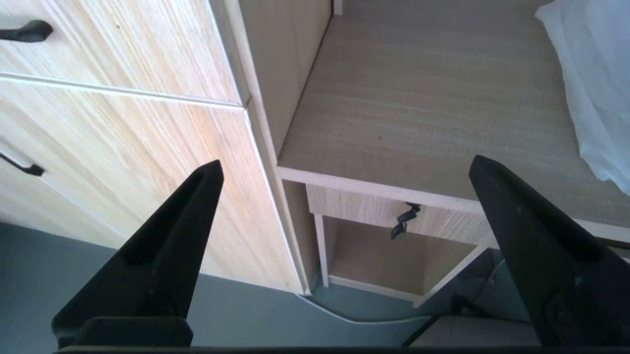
Nearer to camera: the surface at 146,104, or the surface at 400,334?
the surface at 146,104
Estimate the camera's range to the surface at 320,196. Answer in centimeters.
roughly 46.3 centimetres
distance from camera to the surface at 366,132 (centimeters)?
roughly 41.5 centimetres
Ranking the surface at 247,61 and the surface at 46,152 by distance from the camera, which comes out farther?
the surface at 46,152
need distance the surface at 400,334 to the surface at 132,88
Answer in centimeters.
roughly 92.9 centimetres
